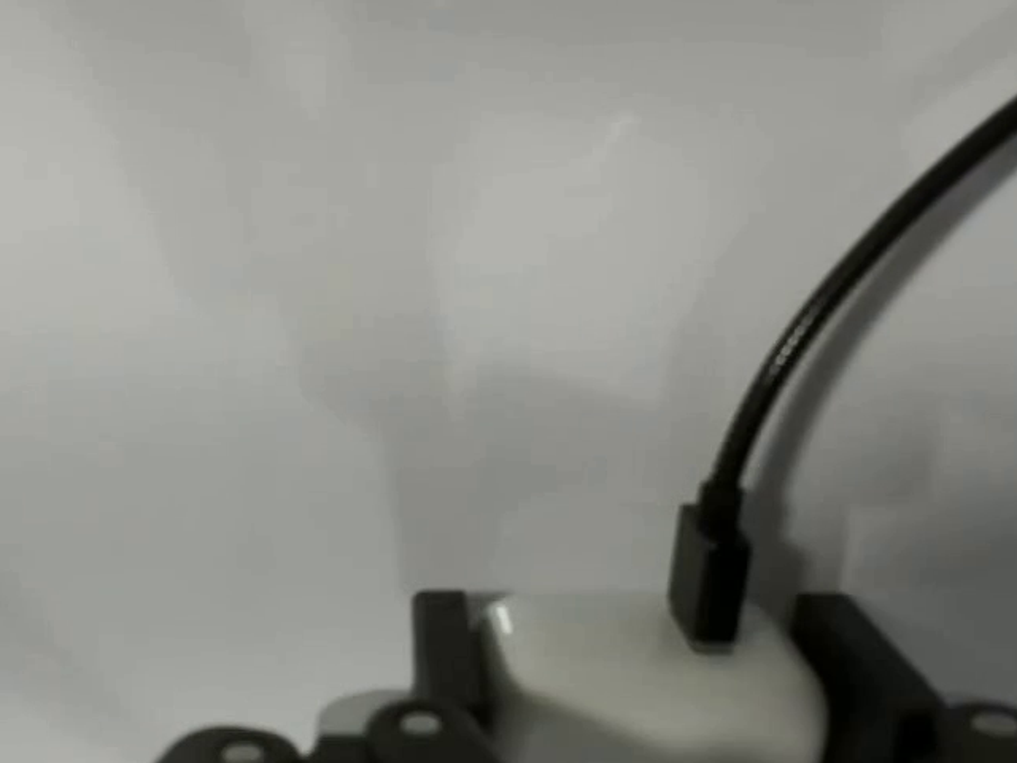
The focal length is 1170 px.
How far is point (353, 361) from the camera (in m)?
0.17
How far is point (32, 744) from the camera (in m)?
0.20
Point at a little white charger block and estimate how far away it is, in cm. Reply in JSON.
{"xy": [665, 732], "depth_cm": 14.1}
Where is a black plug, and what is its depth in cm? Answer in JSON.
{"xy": [715, 552], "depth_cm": 14.7}
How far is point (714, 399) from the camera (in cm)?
16.4
